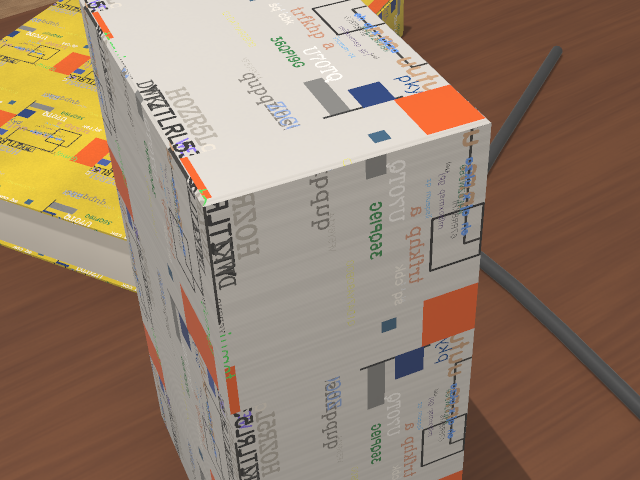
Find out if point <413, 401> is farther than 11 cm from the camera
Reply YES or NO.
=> YES
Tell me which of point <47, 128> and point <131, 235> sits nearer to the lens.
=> Point <131, 235>, by the look of it.
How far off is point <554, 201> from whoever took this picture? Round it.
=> I'd estimate 47 cm.
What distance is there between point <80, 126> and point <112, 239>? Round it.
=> 8 cm
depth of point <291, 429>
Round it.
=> 25 cm from the camera.
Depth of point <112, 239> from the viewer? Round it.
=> Around 42 cm.
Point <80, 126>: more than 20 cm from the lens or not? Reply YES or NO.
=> YES
